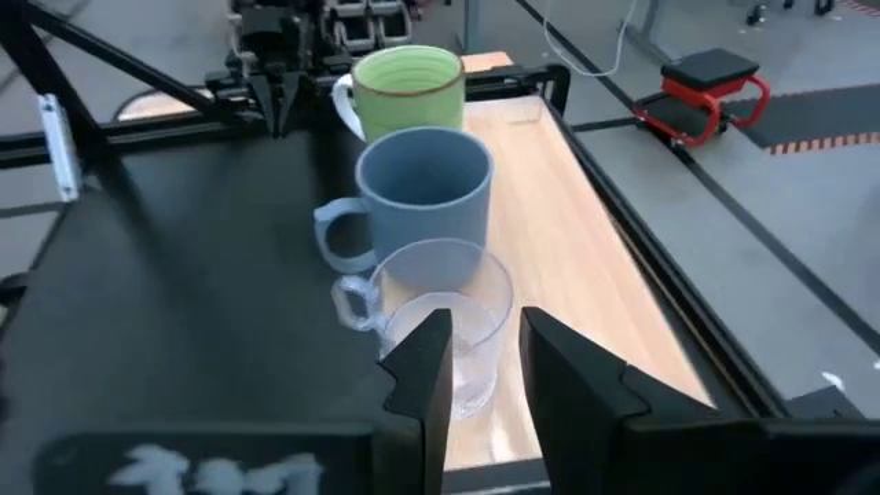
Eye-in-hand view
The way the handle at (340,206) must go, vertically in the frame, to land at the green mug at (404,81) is up.
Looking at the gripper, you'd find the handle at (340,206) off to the left in this shot.
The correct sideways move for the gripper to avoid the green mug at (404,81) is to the right.
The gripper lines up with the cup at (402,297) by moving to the left.
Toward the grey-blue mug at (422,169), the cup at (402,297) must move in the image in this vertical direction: up.
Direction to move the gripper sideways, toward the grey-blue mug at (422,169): left.
